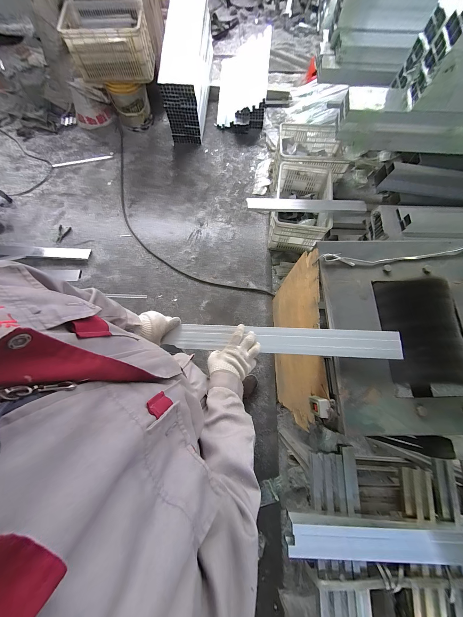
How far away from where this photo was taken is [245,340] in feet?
1.912

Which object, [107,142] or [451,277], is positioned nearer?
[451,277]

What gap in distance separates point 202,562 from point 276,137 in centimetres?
232.5

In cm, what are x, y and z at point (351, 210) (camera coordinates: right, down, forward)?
(72.7, -59.5, 129.8)

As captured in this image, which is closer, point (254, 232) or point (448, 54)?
point (448, 54)

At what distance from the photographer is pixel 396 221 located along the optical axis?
112.0 cm

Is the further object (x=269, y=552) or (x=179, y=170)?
(x=179, y=170)

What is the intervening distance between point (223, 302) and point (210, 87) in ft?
6.233

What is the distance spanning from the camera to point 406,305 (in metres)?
0.641

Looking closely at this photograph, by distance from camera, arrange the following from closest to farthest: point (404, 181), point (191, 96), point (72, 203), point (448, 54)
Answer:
1. point (448, 54)
2. point (404, 181)
3. point (191, 96)
4. point (72, 203)

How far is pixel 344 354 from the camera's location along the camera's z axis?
60.4cm

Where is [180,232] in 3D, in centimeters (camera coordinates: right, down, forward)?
(-38.1, -56.7, 158.9)

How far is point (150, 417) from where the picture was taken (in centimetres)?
21.1

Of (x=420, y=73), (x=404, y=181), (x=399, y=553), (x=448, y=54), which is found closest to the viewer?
(x=399, y=553)

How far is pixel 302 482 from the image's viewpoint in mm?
1194

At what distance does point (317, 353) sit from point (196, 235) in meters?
1.297

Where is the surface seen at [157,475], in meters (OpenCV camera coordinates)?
(-0.068, 0.153, 0.195)

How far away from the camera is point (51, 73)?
1.740 metres

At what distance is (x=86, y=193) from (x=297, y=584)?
2.781 meters

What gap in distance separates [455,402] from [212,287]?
1241 millimetres

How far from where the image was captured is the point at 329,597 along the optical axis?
632 mm

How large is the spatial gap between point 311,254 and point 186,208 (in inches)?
48.84

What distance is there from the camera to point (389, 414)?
1.932 feet
